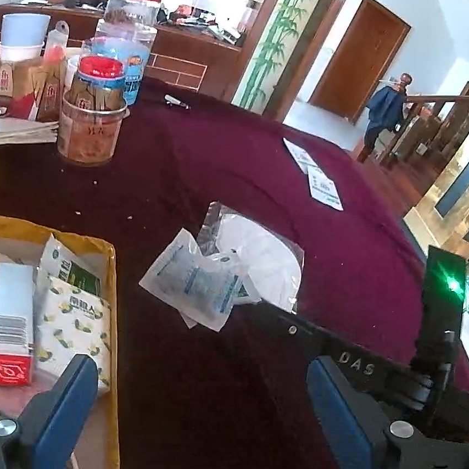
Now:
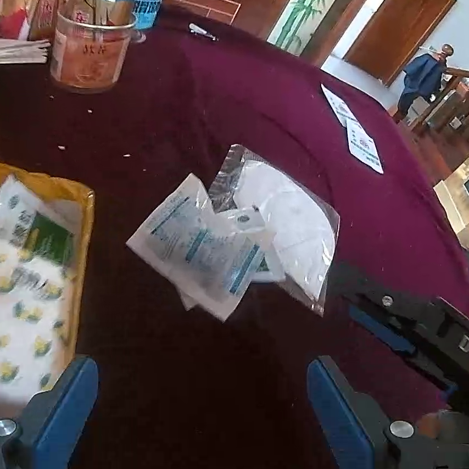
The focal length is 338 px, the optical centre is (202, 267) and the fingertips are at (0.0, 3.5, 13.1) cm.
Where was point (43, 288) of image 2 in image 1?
[90, 311]
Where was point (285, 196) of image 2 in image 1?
[256, 241]
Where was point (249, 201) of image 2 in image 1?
[228, 246]
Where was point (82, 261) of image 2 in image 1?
[113, 294]
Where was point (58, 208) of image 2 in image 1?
[86, 259]
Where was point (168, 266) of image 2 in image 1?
[172, 297]
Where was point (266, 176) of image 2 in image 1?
[240, 225]
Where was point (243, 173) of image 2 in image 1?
[221, 225]
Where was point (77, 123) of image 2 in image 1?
[87, 192]
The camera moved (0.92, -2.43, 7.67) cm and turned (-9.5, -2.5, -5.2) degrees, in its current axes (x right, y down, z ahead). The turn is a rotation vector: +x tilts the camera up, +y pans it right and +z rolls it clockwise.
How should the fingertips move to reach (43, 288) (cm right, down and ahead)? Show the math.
Match in image 1: (90, 311)
Lens distortion: too large to triangulate
Estimated depth ≈ 15.1 cm
Right of the camera ≈ -7.7 cm
Down from the camera ≈ 1.0 cm
Offset = (right, down, depth) - fingertips = (-7.7, 1.0, 15.1) - (0.0, 3.5, 13.1) = (-7.7, -2.5, 2.0) cm
If I closed now, would that point be between the fingertips? no
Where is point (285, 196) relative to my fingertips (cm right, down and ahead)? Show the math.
Match in image 1: (256, 241)
Lens distortion: small
With the camera's turn undone = (256, 241) rotated by (9.5, 2.5, 5.2) degrees = (278, 189)
Disparity in x = 278 - 285 = -7 px, too small to triangulate
Estimated depth ≈ 31.5 cm
Right of the camera ≈ 8.1 cm
Down from the camera ≈ -6.9 cm
Offset = (right, down, depth) - fingertips = (8.1, -6.9, 31.5) - (0.0, 3.5, 13.1) = (8.1, -10.4, 18.4) cm
If I closed now, would that point be between the fingertips? no
